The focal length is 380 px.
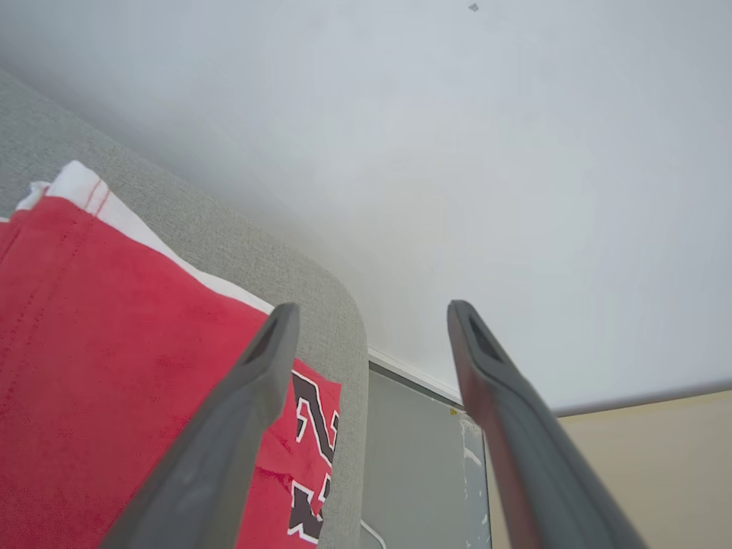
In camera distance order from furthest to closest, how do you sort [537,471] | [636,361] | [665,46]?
[636,361]
[665,46]
[537,471]

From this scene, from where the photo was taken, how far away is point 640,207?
0.381 meters

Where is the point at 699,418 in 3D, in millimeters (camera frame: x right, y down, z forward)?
(615, 263, 622)

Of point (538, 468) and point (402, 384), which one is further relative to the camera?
point (402, 384)

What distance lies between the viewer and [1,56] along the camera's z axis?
334mm

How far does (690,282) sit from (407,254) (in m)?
0.366

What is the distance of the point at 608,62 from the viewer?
28.8 centimetres

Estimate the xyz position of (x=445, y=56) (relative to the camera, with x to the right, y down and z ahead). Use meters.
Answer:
(0.063, -0.171, 0.301)

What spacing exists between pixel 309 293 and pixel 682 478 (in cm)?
76.4

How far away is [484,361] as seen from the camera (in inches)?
3.33

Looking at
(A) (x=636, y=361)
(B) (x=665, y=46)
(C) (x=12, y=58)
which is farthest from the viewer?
(A) (x=636, y=361)

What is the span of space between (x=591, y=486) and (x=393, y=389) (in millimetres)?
724

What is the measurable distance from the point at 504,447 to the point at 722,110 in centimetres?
39.7

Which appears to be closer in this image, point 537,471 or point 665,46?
point 537,471

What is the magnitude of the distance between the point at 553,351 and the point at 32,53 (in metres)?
0.731

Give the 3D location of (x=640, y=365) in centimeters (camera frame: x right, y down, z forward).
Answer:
(48.2, 15.9, 61.3)

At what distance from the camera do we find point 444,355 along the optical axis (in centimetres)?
65.6

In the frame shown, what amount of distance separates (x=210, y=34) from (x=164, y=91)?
73 mm

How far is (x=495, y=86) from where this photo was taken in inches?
12.35

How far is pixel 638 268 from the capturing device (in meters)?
0.445

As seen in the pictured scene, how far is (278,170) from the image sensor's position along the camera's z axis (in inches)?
15.74

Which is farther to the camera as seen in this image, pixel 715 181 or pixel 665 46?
pixel 715 181

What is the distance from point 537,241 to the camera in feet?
1.421
